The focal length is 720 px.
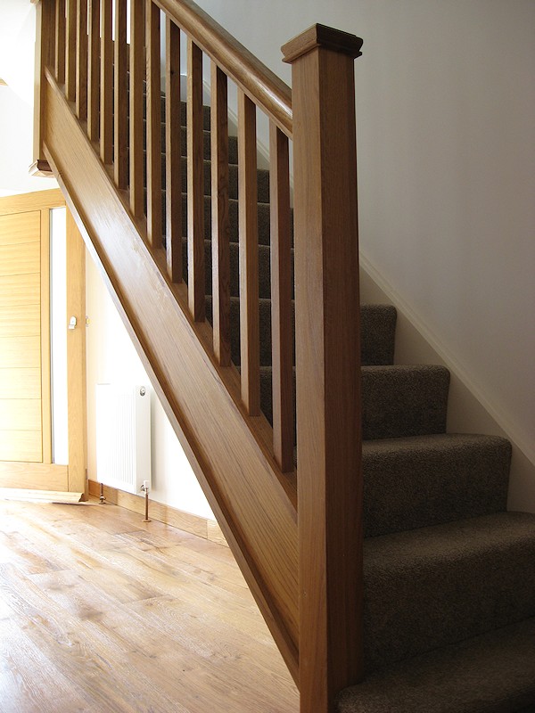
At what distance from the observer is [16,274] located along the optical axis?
4.84 m

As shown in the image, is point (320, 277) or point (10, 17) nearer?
point (320, 277)

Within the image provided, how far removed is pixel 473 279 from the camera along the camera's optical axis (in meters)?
2.18

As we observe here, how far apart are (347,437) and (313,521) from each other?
17 cm

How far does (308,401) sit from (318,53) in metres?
0.65

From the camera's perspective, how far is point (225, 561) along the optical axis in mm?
3223

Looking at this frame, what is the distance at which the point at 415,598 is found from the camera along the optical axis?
1496 millimetres

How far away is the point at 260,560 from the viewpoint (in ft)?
5.17

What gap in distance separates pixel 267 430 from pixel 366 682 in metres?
0.54

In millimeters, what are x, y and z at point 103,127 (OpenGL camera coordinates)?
(-543, 761, -2379)

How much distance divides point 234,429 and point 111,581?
162cm

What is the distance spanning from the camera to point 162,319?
1975 millimetres

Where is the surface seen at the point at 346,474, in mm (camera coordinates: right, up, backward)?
(147, -220, -1337)

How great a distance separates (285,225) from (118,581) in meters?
2.02

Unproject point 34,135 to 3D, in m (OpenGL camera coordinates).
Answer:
(-0.94, 0.89, -2.91)

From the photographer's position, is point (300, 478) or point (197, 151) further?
point (197, 151)

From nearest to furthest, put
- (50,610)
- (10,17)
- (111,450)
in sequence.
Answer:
(50,610), (10,17), (111,450)

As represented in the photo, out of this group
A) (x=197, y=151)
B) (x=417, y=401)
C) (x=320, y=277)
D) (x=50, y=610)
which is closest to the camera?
(x=320, y=277)

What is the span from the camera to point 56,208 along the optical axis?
187 inches

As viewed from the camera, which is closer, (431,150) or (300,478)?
(300,478)

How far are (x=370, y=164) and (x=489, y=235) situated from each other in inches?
27.3

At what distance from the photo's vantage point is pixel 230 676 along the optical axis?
2.06 m

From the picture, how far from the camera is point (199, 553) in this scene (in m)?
3.36
